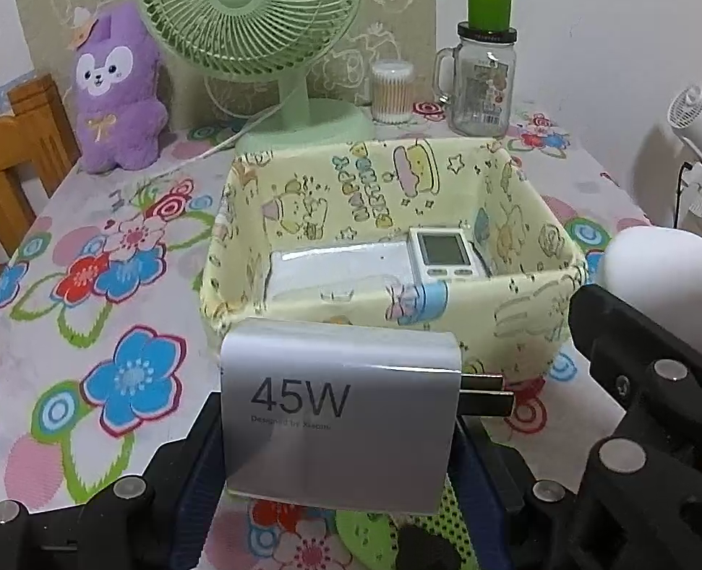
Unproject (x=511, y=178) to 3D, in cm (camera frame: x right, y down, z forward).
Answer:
(10.8, -7.2, 28.0)

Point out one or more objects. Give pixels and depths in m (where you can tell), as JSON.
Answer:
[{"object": "green fan", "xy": [259, 0], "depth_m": 0.318}, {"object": "flowered table", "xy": [56, 361], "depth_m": 0.297}, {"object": "purple plush", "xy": [118, 94], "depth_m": 0.459}, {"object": "glass jar", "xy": [483, 72]}, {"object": "cotton-swab tub", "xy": [392, 90], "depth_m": 0.530}, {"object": "yellow fabric basket", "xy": [519, 311], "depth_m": 0.212}]

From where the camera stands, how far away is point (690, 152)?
1.867 ft

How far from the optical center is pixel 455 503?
0.687 feet

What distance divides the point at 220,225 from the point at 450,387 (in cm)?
18.5

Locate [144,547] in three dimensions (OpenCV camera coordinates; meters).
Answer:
(-0.035, 0.046, 0.061)

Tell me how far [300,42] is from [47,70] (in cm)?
43.5

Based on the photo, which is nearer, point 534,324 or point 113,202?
point 534,324

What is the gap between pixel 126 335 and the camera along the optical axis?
31.5 centimetres

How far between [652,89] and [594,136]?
6.32 inches

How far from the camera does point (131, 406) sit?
269 mm

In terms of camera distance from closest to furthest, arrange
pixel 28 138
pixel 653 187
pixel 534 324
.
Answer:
1. pixel 534 324
2. pixel 28 138
3. pixel 653 187

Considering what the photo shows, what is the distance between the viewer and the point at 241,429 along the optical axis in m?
0.100

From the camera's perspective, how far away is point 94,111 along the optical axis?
461 millimetres

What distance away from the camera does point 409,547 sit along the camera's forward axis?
7.55 inches

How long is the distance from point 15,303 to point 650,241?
0.481 meters

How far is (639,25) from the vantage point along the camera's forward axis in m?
0.539

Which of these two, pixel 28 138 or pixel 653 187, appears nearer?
pixel 28 138
